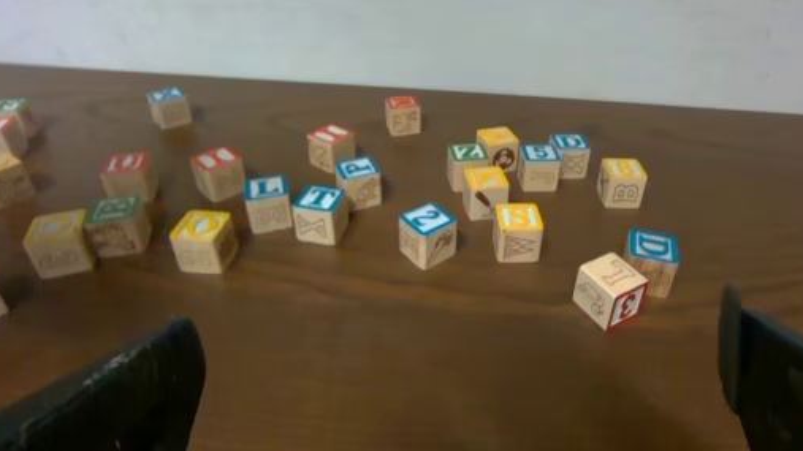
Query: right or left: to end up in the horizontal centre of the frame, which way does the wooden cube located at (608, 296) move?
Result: left
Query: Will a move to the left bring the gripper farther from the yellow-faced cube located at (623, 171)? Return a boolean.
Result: true
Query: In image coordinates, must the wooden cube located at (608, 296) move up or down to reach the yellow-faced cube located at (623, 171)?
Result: up
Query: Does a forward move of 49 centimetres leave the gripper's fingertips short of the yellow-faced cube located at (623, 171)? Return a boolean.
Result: false
